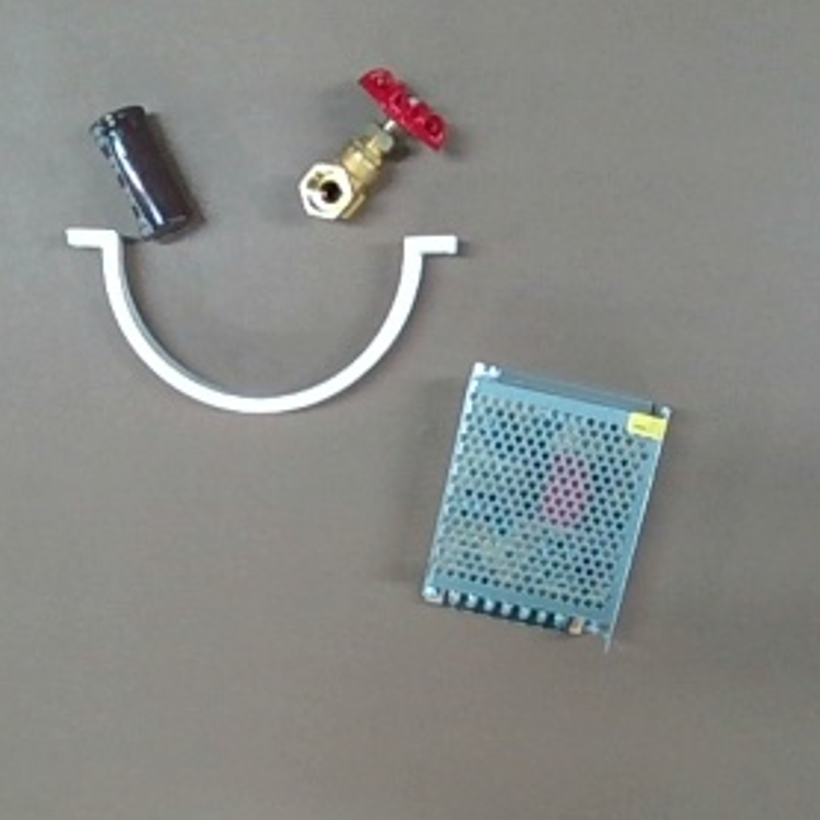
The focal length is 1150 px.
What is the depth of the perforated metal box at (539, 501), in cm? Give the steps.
Actual size ≈ 9.9 cm
Endpoints: (448, 481), (638, 524)
Size in the image = √((638 - 448)² + (524 - 481)²) = 195 px
Depth = focal length · actual size / size in the image = 1150 · 9.9 / 195 = 58.4 cm
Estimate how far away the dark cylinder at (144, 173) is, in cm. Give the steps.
Actual size ≈ 6.6 cm
Endpoints: (115, 109), (172, 233)
Size in the image = √((172 - 115)² + (233 - 109)²) = 136 px
Depth = focal length · actual size / size in the image = 1150 · 6.6 / 136 = 55.8 cm
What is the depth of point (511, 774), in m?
0.65
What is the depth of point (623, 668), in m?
0.63
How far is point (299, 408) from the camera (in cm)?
61.4
